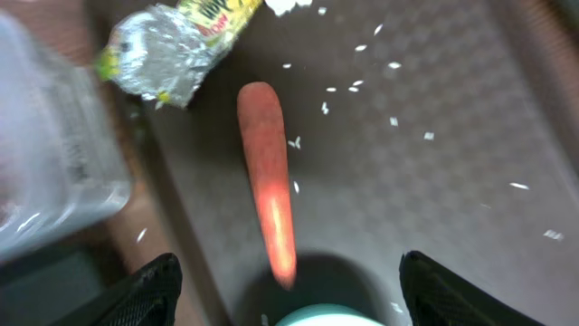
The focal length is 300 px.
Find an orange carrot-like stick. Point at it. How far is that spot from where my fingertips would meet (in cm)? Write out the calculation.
Where the fingertips would meet: pixel (288, 267), depth ≈ 9.5 cm
Orange carrot-like stick: pixel (260, 116), depth ≈ 18.9 cm
Ahead = object depth - fingertip depth = 18.9 - 9.5 = 9.4 cm
Right of the fingertips ≈ -1.9 cm
Down from the fingertips ≈ -6.4 cm
Straight-line distance = sqrt(ahead^2 + right^2 + down^2) = sqrt(9.4^2 + (-1.9)^2 + (-6.4)^2) = 11.5 cm
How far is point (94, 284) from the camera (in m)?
0.20
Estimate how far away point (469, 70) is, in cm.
22.4
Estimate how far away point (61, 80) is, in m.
0.17
